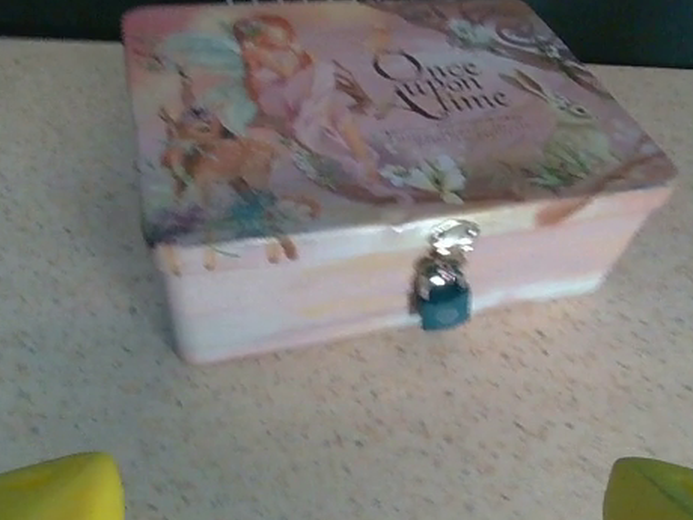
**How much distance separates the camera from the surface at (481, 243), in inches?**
The camera is 10 in from the surface at (481, 243).

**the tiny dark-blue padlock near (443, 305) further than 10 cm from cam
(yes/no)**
yes

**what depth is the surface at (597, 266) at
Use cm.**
31 cm or so.

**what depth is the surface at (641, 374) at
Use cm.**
I'd say 30 cm.

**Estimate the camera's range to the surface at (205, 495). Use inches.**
Maybe 9 in.

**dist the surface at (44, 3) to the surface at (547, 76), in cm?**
My estimate is 36 cm.

